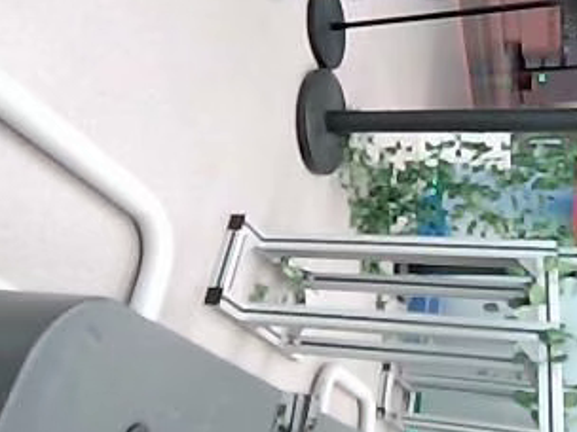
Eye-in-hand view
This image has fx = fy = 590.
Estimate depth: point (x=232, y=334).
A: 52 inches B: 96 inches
A
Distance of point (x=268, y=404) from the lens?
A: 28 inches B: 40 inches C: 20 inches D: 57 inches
C
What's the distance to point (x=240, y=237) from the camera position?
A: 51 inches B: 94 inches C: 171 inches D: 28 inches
A
